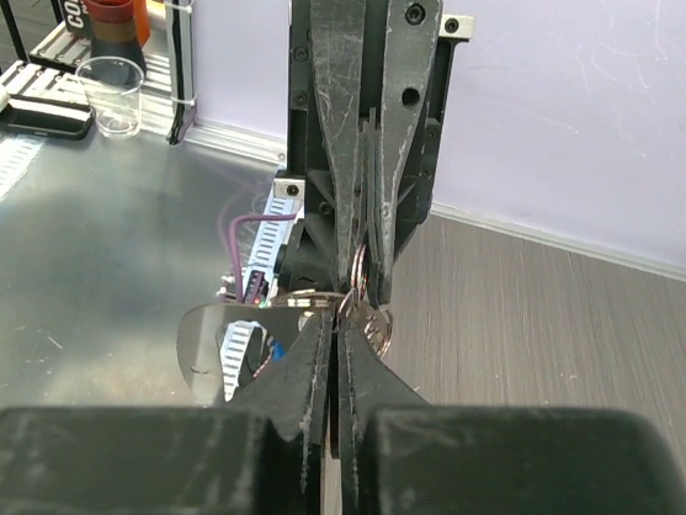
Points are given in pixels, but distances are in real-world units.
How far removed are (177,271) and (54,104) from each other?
0.361 m

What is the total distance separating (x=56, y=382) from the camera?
1.669 feet

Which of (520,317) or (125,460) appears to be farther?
(520,317)

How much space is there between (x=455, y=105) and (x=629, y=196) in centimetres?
34.6

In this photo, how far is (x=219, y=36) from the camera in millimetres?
680

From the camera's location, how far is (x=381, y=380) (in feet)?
0.306

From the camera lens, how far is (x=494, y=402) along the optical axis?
0.612 meters

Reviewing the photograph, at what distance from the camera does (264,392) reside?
8.7 centimetres

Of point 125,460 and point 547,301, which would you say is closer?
point 125,460

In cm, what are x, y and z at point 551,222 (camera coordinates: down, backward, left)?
(-6.3, -87.0, -37.6)

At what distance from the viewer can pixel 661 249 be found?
0.884m

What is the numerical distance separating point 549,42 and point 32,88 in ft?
2.547

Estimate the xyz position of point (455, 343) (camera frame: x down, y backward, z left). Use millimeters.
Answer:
(117, -653, -152)

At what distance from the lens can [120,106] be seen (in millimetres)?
712

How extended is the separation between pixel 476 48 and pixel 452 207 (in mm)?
270

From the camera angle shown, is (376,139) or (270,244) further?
(270,244)

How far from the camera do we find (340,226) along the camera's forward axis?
6.66 inches

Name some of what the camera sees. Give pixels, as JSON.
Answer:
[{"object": "clear cup", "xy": [113, 94]}, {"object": "ring", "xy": [373, 322]}]
